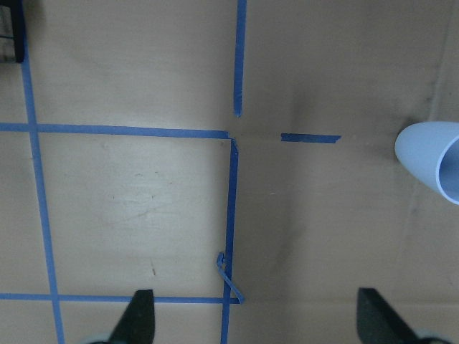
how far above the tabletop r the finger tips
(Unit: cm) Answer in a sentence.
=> I'd estimate 26.1 cm.
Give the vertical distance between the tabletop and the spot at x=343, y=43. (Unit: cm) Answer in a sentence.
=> It's 0.0 cm up.
